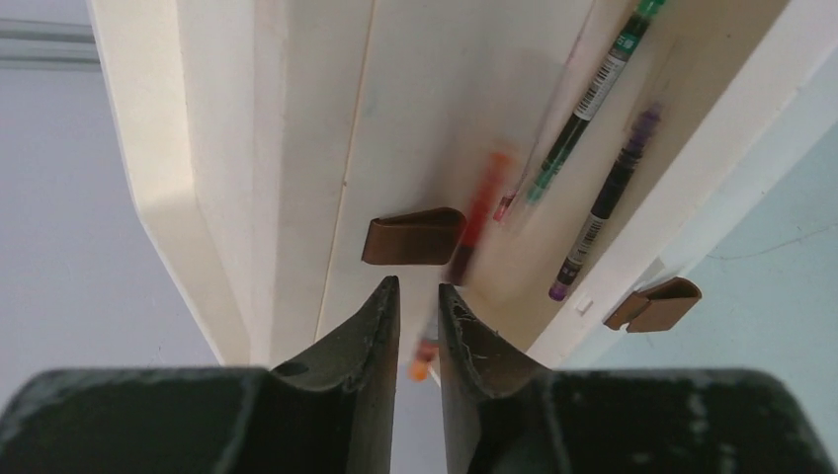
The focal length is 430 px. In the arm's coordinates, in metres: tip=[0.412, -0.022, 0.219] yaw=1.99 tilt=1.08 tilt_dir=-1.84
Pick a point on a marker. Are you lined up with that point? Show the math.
Marker: at (647, 120)
Spot straight below the gripper: (593, 239)
Gap right in the picture ≈ 0.015 m
Gap up in the picture ≈ 0.056 m
Picture right, in the arm's axes = (cos(yaw), sin(yaw)) = (cos(1.99), sin(1.99)) = (-0.407, 0.913)
Picture up, in the arm's axes = (-sin(yaw), cos(yaw)) = (-0.913, -0.407)
Move = gap right × picture right + gap up × picture up = 0.015 × (-0.407, 0.913) + 0.056 × (-0.913, -0.407) = (-0.057, -0.009) m
Target = tip + move = (0.412, -0.022) + (-0.057, -0.009) = (0.355, -0.031) m
Length of the move = √((-0.057)² + (-0.009)²) = 0.058 m
Lined up (within 0.02 m)? 0.058 ≥ 0.02, so no
